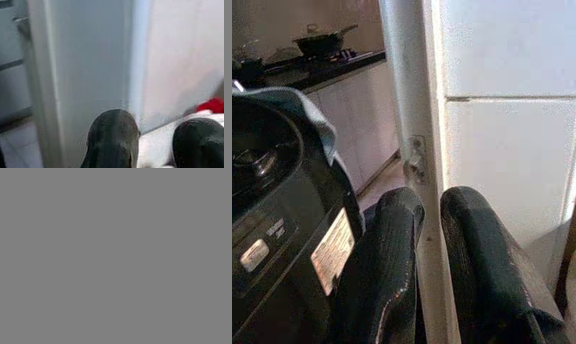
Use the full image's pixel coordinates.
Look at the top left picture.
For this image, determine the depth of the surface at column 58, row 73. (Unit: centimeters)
approximately 38.3 cm
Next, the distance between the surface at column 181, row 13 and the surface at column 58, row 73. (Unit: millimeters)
approximately 179 mm
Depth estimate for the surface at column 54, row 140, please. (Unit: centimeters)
approximately 44.8 cm
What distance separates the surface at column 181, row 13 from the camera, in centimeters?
approximately 25.3 cm
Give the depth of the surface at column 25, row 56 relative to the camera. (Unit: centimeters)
approximately 39.6 cm
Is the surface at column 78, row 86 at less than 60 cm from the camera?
yes
